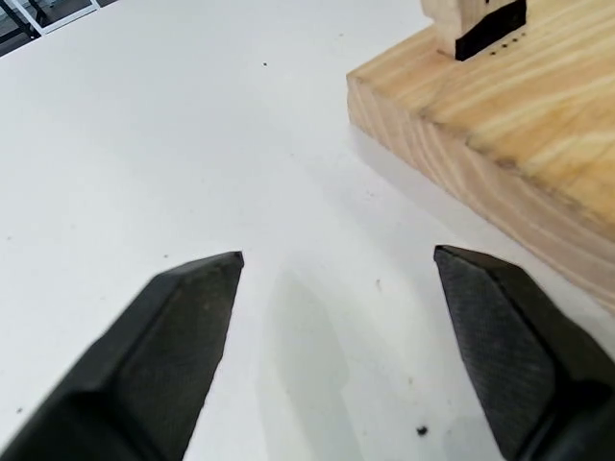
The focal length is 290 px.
Operator: Straight-line distance, the point at (224,226) to the point at (510,163) in centimeters?
Robot: Around 12.0 cm
Operator: Order the point at (368,114) and the point at (275,419) by distance to the camera: which is closest?
Robot: The point at (275,419)
Operator: please estimate depth for the point at (224,226)
Answer in centimeters.
Robot: Around 14.1 cm
Operator: How far apart, point to point, are the point at (41,360) and the point at (368,114) in centimeters?
Robot: Around 18.6 cm
Operator: If I'm looking through this camera, how far away is the point at (510,163) in centimeters?
Robot: Around 9.7 cm
Operator: Judging from the image, how far is the point at (383,232) from the point at (275,419) in centimeters?
Robot: Around 8.2 cm
Operator: Which object has the greater depth, the point at (514,179) or the point at (383,232)?
Robot: The point at (383,232)
